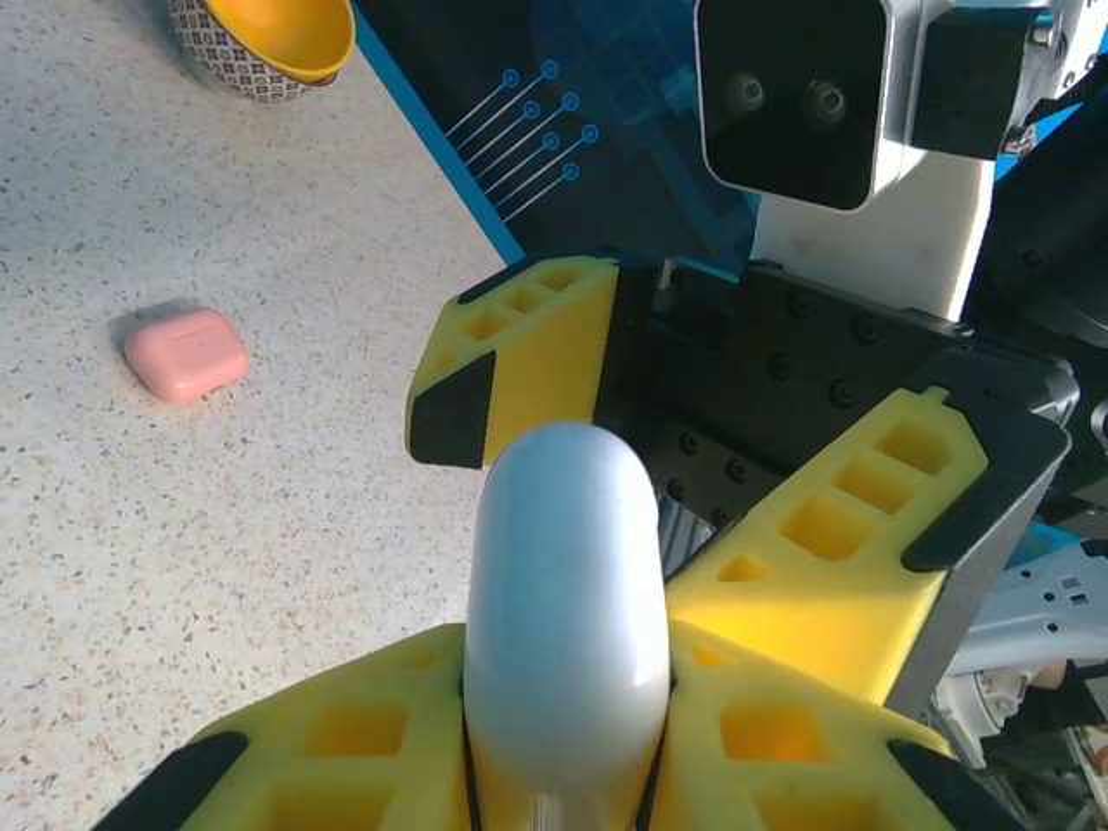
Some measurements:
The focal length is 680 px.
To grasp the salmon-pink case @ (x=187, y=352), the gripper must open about 2 in.
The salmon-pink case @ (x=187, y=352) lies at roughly 14 in from the camera.
